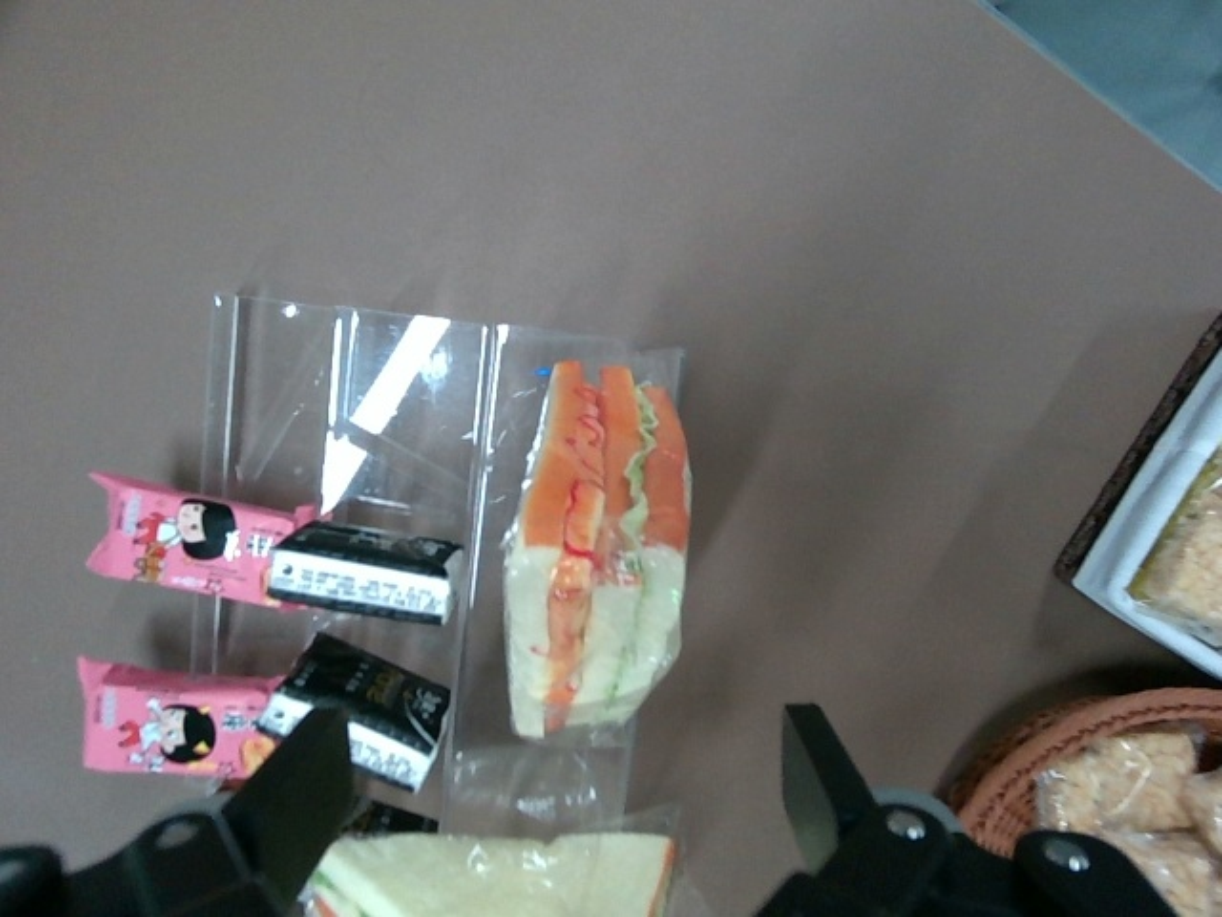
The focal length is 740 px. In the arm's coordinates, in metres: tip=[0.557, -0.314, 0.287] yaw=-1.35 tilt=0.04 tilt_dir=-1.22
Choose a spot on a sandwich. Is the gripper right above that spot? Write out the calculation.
Sandwich: pixel (590, 556)
Where the gripper would land: (578, 619)
Gap right in the picture ≈ 0.005 m
Gap up in the picture ≈ 0.020 m
Picture right, in the arm's axes = (cos(yaw), sin(yaw)) = (cos(-1.35), sin(-1.35)) = (0.219, -0.976)
Picture up, in the arm's axes = (-sin(yaw), cos(yaw)) = (0.976, 0.219)
Move = gap right · picture right + gap up · picture up = 0.005 · (0.219, -0.976) + 0.020 · (0.976, 0.219) = (0.021, 0.000) m
New position = tip + move = (0.557, -0.314) + (0.021, 0.000) = (0.578, -0.314) m
Length of the move = √(0.021² + 0.000²) = 0.021 m
Lined up (within 0.02 m)? 0.021 ≥ 0.02, so no
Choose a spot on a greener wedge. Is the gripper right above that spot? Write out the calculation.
Greener wedge: pixel (497, 879)
Where the gripper would land: (578, 619)
Gap right in the picture ≈ -0.037 m
Gap up in the picture ≈ -0.124 m
Picture right, in the arm's axes = (cos(yaw), sin(yaw)) = (cos(-1.35), sin(-1.35)) = (0.219, -0.976)
Picture up, in the arm's axes = (-sin(yaw), cos(yaw)) = (0.976, 0.219)
Move = gap right · picture right + gap up · picture up = -0.037 · (0.219, -0.976) + (-0.124) · (0.976, 0.219) = (-0.129, 0.009) m
New position = tip + move = (0.557, -0.314) + (-0.129, 0.009) = (0.428, -0.305) m
Length of the move = √((-0.129)² + 0.009²) = 0.129 m
Lined up (within 0.02 m)? 0.129 ≥ 0.02, so no
